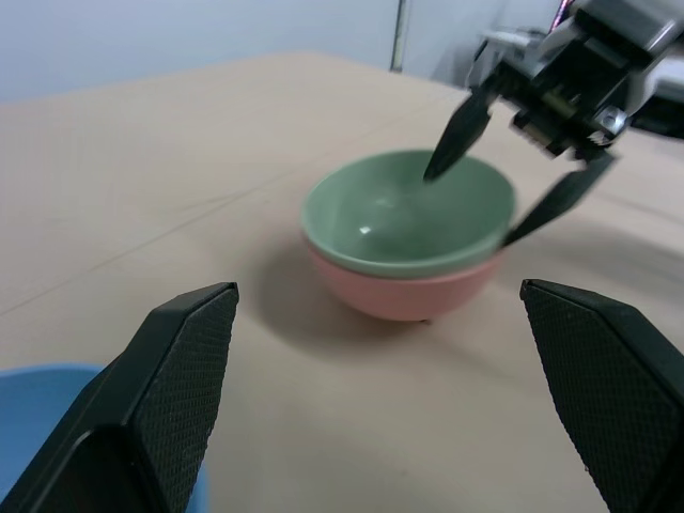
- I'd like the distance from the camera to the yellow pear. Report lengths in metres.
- not visible
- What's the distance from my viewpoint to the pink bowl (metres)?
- 0.236 m
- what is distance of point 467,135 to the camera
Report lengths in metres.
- 0.241 m
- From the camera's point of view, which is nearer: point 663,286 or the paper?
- not in frame
